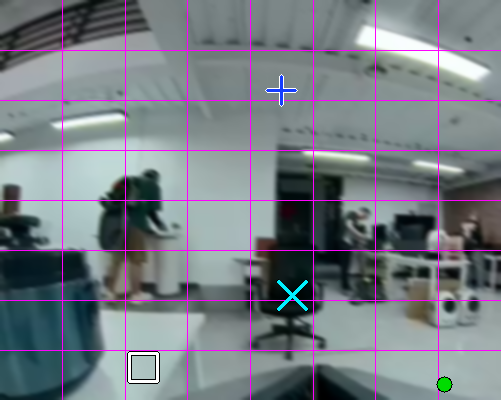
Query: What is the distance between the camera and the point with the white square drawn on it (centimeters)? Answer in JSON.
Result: {"result_cm": 42}
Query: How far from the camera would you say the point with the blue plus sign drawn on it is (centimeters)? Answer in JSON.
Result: {"result_cm": 313}
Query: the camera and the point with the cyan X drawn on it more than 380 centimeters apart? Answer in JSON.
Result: {"result": false}
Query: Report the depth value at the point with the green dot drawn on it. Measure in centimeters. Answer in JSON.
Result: {"result_cm": 101}
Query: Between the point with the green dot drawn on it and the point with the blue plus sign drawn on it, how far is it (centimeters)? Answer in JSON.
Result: {"result_cm": 358}
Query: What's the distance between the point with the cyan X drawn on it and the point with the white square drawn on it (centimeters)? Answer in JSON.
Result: {"result_cm": 202}
